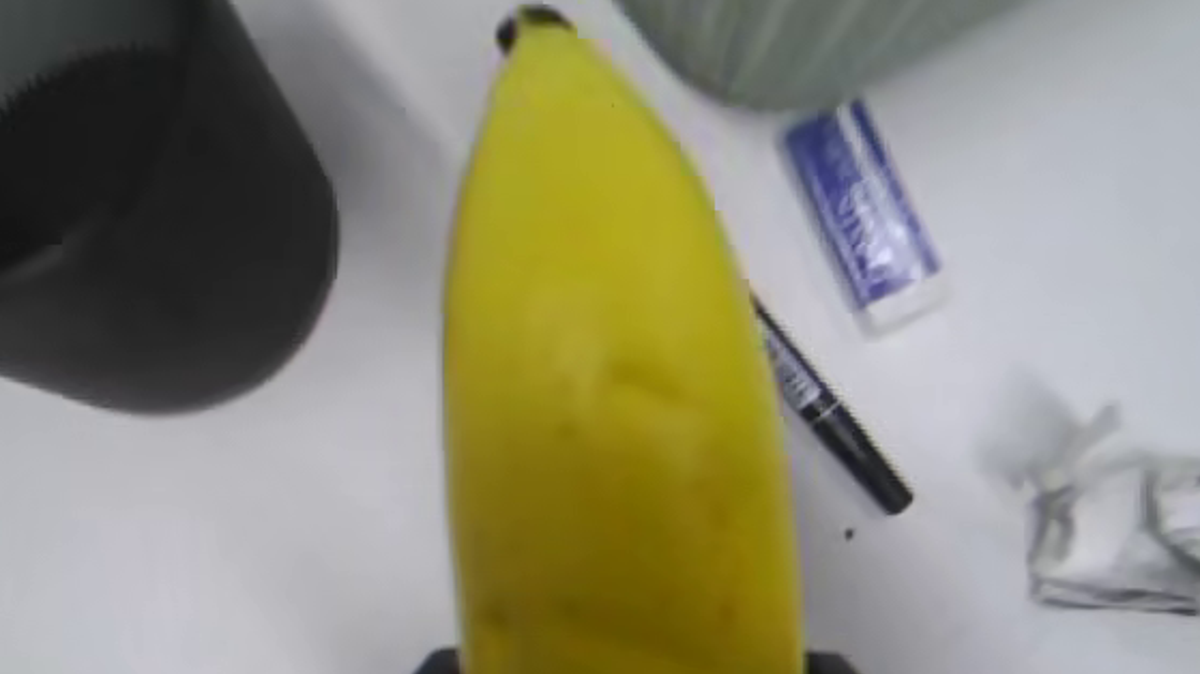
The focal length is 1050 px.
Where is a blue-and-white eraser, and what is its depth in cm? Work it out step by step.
Pixel: (881, 247)
Opposite edges: (820, 114), (914, 319)
Apparent size = √((914 − 820)² + (319 − 114)²) = 226 px
True size ≈ 4.9 cm
Distance from the camera = focal length × true size ÷ apparent size = 1050 × 4.9 ÷ 226 = 22.8 cm
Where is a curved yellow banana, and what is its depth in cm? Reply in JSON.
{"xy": [623, 526], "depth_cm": 8.8}
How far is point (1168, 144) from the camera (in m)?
0.239
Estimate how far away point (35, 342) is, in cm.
14.5
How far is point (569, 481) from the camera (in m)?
0.089
